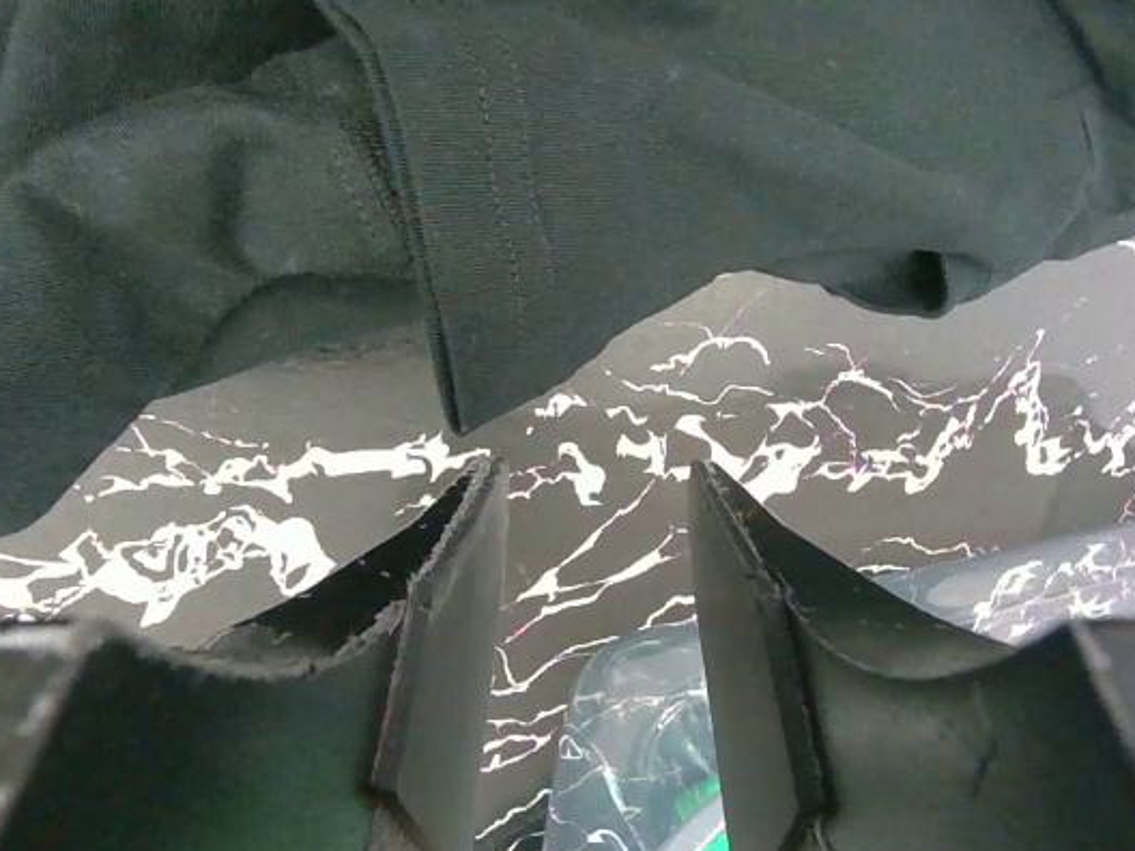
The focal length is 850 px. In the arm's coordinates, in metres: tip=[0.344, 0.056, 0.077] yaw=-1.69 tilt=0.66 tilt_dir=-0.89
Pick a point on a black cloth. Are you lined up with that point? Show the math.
Black cloth: at (235, 97)
Going straight down, the gripper lands at: (461, 350)
Error right in the picture ~ -0.045 m
Error up in the picture ~ 0.065 m
Picture right, in the arm's axes = (cos(yaw), sin(yaw)) = (cos(-1.69), sin(-1.69)) = (-0.119, -0.993)
Picture up, in the arm's axes = (-sin(yaw), cos(yaw)) = (0.993, -0.119)
Move = error right * picture right + error up * picture up = -0.045 * (-0.119, -0.993) + 0.065 * (0.993, -0.119) = (0.070, 0.037) m
Target = tip + move = (0.344, 0.056) + (0.070, 0.037) = (0.414, 0.093) m
Distance to move = sqrt(0.070**2 + 0.037**2) = 0.079 m
Lined up (within 0.02 m)? 0.079 >= 0.02, so no
